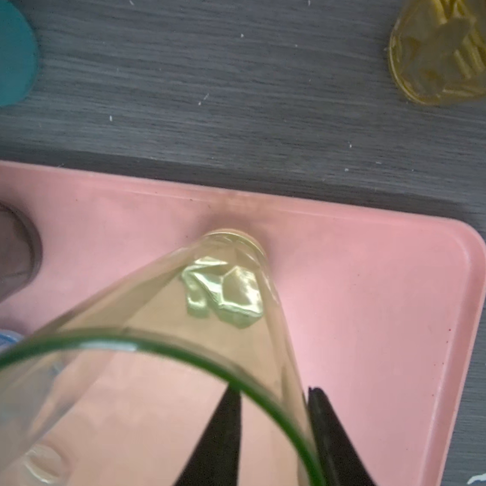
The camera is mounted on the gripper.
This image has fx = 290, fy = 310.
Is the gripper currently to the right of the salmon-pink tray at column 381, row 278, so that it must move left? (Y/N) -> N
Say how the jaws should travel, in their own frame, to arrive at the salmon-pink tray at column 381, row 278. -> right 75 mm, down 29 mm and forward 106 mm
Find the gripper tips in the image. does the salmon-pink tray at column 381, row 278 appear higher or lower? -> higher
